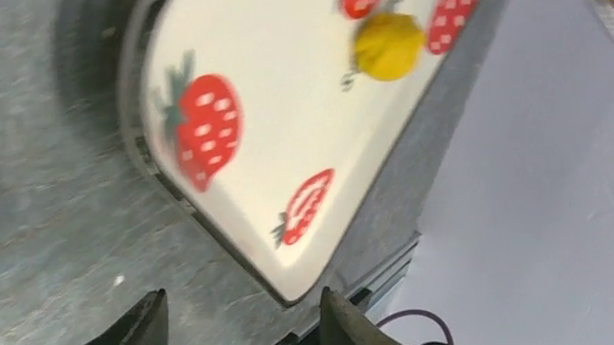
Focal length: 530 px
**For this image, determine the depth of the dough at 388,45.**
~28.3 centimeters

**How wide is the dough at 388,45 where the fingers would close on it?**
~3.8 centimeters

